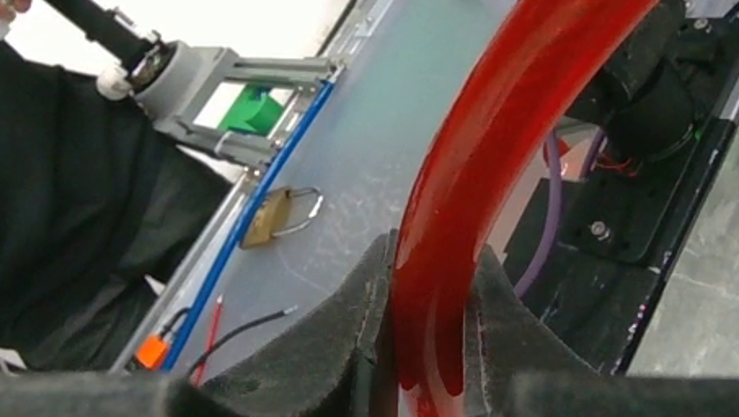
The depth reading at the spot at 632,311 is four hundred twenty-one millimetres.
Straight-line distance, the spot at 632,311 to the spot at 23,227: seven hundred seventy-two millimetres.
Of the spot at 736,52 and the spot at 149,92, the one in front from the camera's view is the spot at 736,52.
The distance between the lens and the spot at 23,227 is nine hundred thirty millimetres.
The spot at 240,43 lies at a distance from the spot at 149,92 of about one thousand six hundred sixty-seven millimetres.
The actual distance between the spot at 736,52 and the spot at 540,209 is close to one hundred seventy-six millimetres.
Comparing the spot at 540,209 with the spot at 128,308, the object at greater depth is the spot at 128,308.
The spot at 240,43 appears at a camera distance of two thousand six hundred thirty-six millimetres.
